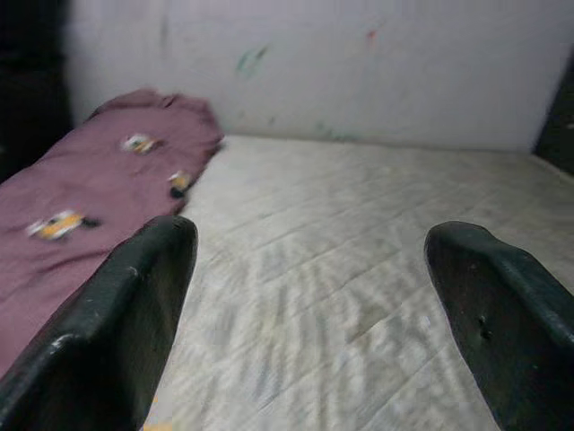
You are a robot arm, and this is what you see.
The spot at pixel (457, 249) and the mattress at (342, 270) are 24.7 inches apart.
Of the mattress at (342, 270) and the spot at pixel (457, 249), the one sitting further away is the mattress at (342, 270).
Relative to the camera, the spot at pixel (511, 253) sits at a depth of 2.9 inches.
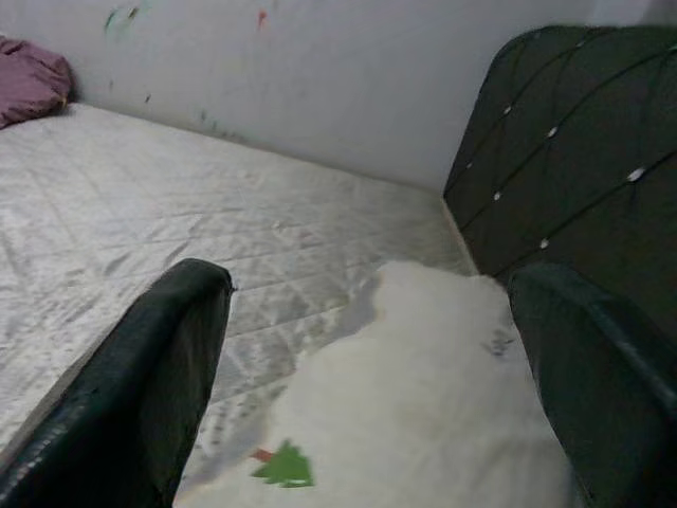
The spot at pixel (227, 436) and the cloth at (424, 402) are 9.0 inches apart.
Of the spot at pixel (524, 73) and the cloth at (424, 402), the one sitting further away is the spot at pixel (524, 73).
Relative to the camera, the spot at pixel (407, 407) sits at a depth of 15.7 inches.
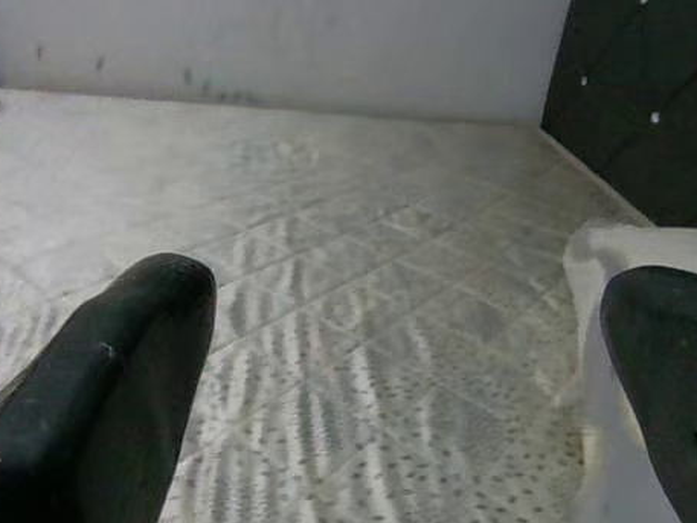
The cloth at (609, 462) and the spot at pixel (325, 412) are 9.7 inches apart.
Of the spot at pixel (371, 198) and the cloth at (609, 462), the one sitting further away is the spot at pixel (371, 198).
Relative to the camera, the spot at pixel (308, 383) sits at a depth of 24.3 inches.
